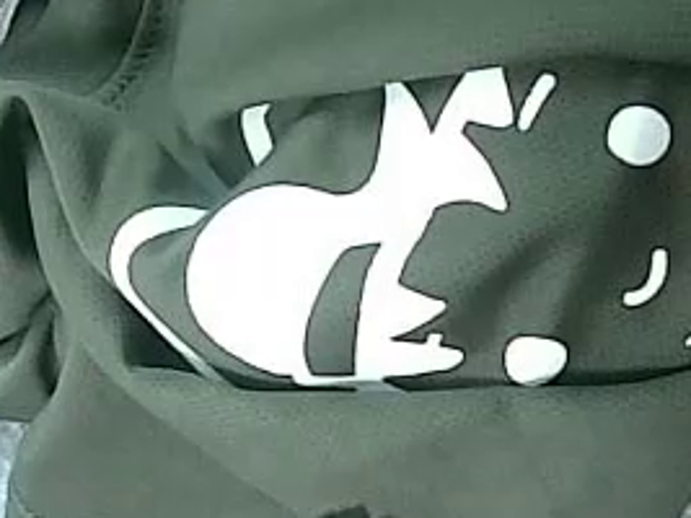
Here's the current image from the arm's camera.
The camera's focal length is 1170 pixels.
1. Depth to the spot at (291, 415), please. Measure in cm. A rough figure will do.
20 cm
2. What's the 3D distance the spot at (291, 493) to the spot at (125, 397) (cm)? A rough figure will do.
4 cm
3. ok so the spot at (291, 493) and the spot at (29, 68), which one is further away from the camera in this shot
the spot at (29, 68)
